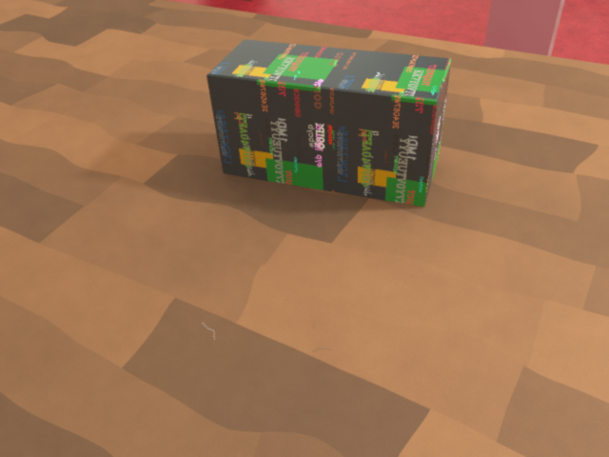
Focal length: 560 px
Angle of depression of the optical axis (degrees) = 40
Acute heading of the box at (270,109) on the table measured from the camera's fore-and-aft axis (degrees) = 69
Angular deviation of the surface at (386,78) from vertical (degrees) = 90
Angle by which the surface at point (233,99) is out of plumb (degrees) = 0
